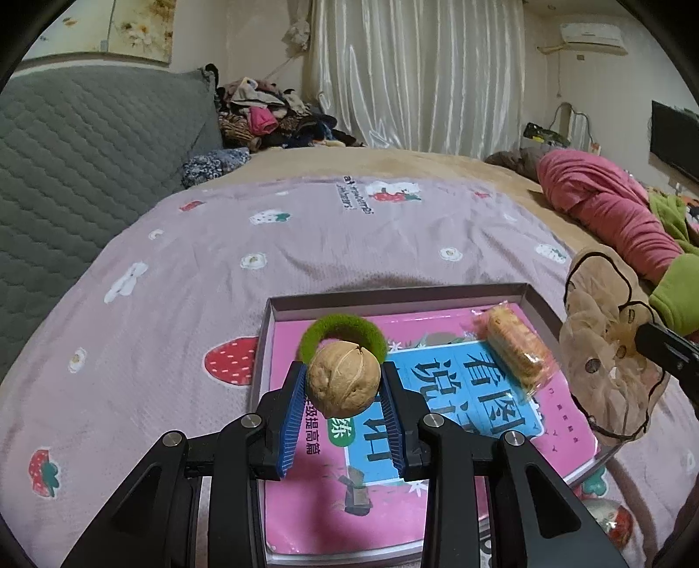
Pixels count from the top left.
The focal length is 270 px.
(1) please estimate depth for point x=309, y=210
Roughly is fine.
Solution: 19 inches
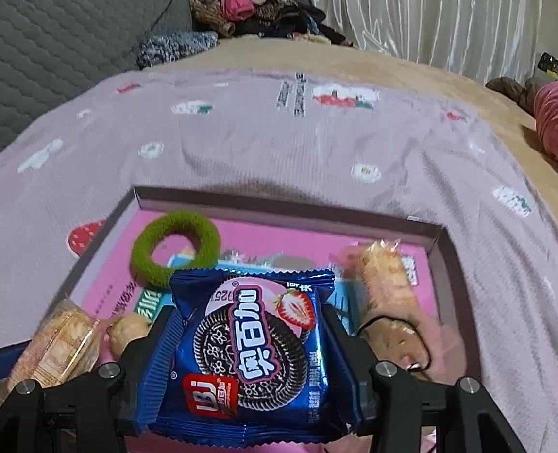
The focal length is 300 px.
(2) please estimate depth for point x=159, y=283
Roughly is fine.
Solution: 8 inches
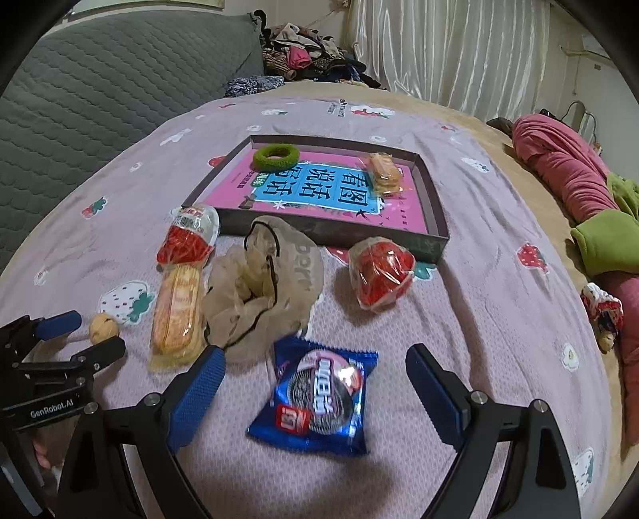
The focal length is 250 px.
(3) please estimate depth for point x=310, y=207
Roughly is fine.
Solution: 11 inches
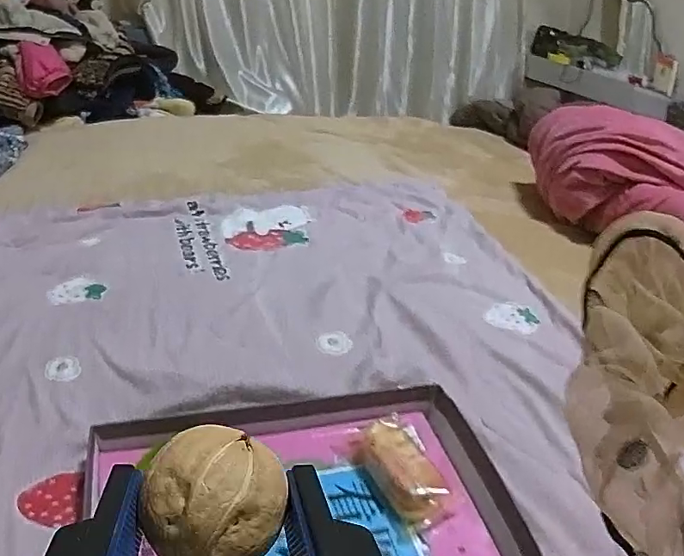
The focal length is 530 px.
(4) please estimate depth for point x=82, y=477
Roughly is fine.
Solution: 14 inches
